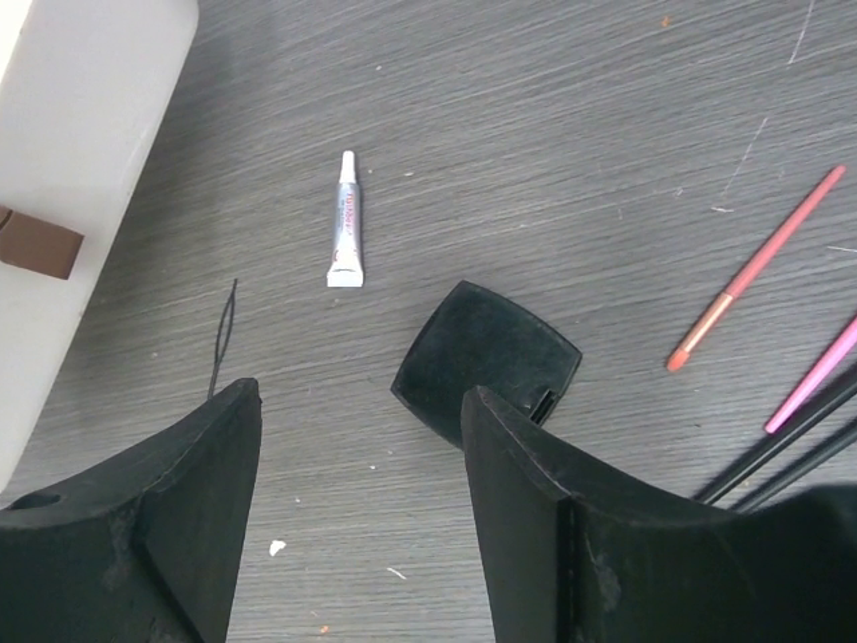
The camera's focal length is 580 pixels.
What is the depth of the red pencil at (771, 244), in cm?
22.9
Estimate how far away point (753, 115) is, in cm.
24.6
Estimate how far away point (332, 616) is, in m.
0.284
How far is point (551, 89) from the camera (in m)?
0.278
